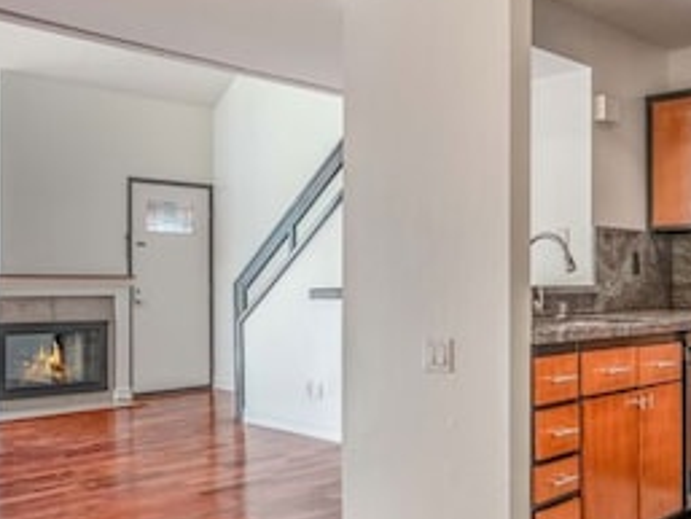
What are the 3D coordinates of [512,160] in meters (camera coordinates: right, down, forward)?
(0.54, -0.32, 2.63)

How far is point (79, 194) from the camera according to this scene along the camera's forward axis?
7245mm

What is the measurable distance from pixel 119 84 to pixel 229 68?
11.9 ft

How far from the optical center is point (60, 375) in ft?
23.3

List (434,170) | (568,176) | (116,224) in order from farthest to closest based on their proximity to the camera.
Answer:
1. (116,224)
2. (568,176)
3. (434,170)

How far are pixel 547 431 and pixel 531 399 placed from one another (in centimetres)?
16

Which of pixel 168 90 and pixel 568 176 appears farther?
pixel 168 90

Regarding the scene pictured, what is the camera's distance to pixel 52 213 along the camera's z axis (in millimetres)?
7064

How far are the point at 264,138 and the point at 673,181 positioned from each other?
13.8 feet

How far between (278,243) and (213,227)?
90.7 inches

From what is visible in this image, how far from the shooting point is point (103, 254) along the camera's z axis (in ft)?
24.3

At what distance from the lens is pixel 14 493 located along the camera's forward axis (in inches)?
168

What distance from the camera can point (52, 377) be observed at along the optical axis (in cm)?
704

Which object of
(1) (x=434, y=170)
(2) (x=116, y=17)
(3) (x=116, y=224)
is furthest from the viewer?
(3) (x=116, y=224)

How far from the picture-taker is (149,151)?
777 centimetres

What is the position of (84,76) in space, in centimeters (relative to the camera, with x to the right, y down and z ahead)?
(-228, -160, 716)

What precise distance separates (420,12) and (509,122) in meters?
0.58

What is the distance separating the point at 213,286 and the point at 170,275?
1.64 ft

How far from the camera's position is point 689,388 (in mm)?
3593

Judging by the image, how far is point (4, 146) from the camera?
6.75 metres

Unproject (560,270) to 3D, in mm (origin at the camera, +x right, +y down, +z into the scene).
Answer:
(1117, 57, 4190)

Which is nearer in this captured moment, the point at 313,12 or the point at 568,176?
the point at 313,12

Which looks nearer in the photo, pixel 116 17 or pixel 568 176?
pixel 116 17
